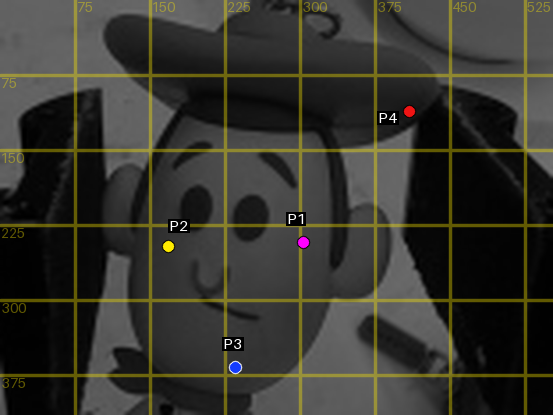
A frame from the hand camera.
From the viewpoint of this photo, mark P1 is 3.8 inches away.
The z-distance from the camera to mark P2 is 3.8 inches.
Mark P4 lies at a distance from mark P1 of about 0.9 inches.
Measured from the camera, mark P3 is 3.8 inches away.
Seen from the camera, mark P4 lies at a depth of 4.0 inches.
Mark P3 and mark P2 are 0.7 inches apart.
